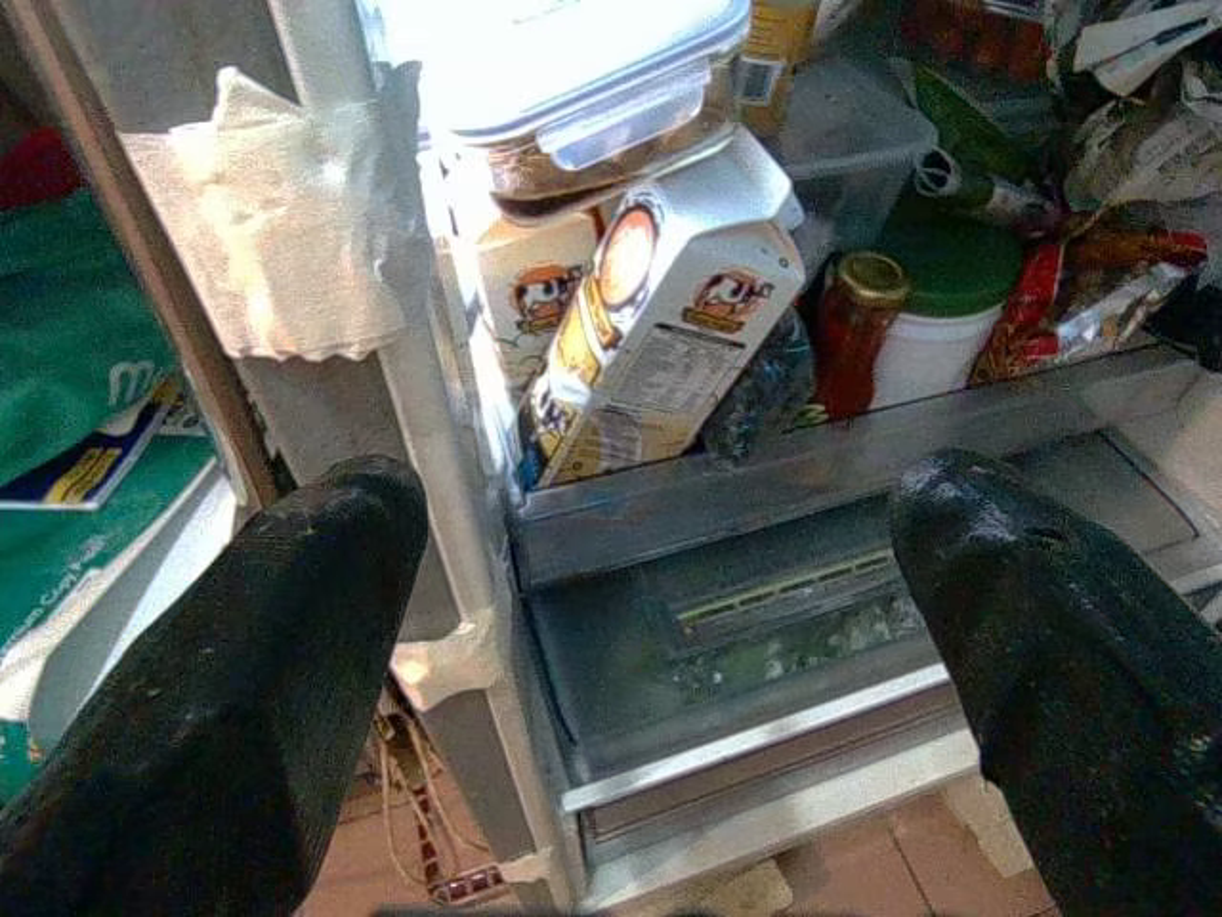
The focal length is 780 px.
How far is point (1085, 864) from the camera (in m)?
0.065
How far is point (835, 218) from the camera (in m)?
0.406
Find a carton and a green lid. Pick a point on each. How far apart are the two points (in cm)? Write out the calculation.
Carton: pixel (697, 272), depth: about 33.1 cm
Green lid: pixel (961, 262), depth: about 42.6 cm
Gap in the image plane: about 15.7 cm
Depth gap = 42.6 - 33.1 = 9.5 cm
Distance = sqrt(gap in the image plane^2 + depth gap^2) = sqrt(15.7^2 + 9.5^2) = 18.4 cm
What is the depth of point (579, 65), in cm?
28.9
